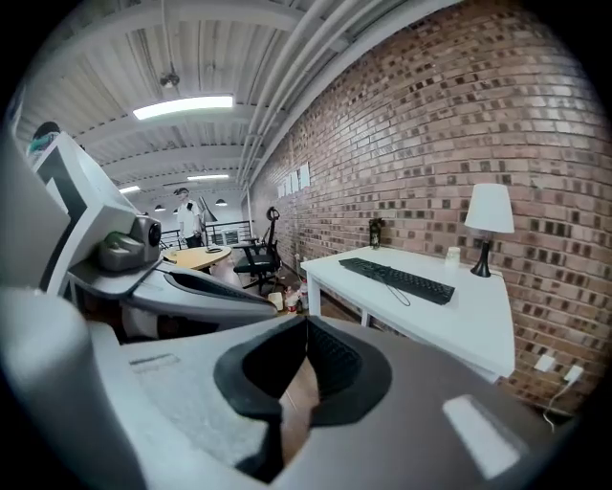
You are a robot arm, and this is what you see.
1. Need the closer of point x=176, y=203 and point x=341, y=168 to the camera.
point x=341, y=168
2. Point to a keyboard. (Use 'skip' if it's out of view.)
x=396, y=280
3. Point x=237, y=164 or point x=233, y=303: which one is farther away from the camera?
point x=237, y=164
